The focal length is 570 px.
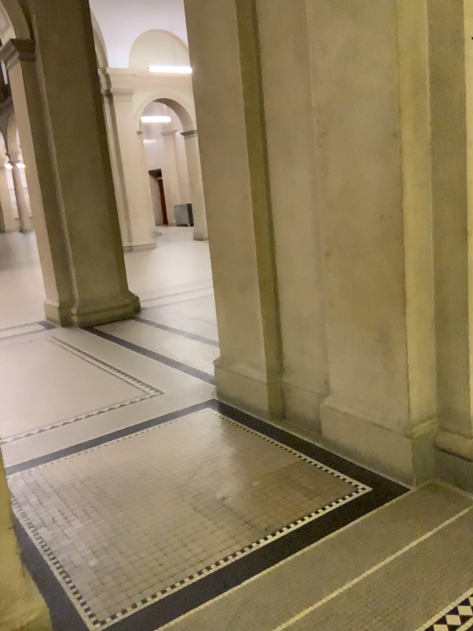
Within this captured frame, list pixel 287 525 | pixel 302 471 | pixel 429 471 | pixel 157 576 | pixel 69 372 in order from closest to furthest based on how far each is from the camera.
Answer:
pixel 157 576 < pixel 287 525 < pixel 429 471 < pixel 302 471 < pixel 69 372

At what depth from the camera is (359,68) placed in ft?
8.14

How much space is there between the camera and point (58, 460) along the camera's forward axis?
3.29m

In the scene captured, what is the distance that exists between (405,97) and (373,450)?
1.65 m

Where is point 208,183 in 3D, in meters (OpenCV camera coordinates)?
(-0.17, -0.84, 3.62)

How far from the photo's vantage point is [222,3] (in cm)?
326

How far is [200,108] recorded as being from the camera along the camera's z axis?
3530mm

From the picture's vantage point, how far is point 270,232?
3.41 metres

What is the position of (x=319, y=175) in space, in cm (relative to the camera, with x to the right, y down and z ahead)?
(41, -70, 285)

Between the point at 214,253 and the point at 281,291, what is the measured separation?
1.82 feet

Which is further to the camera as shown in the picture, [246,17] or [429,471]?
[246,17]

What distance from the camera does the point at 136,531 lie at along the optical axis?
250cm

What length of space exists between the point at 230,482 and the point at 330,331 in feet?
3.03

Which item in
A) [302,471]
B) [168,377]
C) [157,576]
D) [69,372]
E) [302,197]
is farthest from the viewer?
[69,372]

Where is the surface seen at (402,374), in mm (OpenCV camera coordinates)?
(763, 272, 2634)

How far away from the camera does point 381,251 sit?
8.56ft

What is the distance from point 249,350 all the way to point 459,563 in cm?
184

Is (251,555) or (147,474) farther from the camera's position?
(147,474)

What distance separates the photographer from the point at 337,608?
195 centimetres

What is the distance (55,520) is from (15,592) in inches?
37.8

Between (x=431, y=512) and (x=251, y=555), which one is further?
(x=431, y=512)

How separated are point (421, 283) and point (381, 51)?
100cm

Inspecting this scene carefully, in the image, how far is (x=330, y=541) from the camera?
7.58ft
